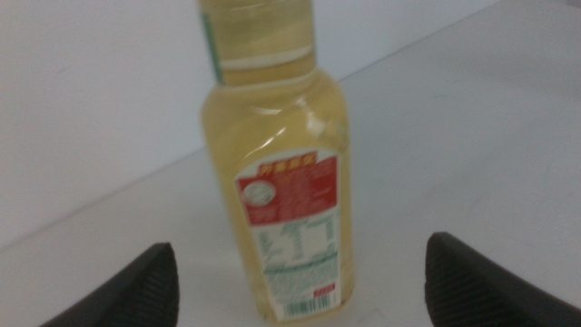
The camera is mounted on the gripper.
> How big is the gap between the gripper tips and the yellow juice bottle seen at x=276, y=173, in cm?
~4.7 centimetres
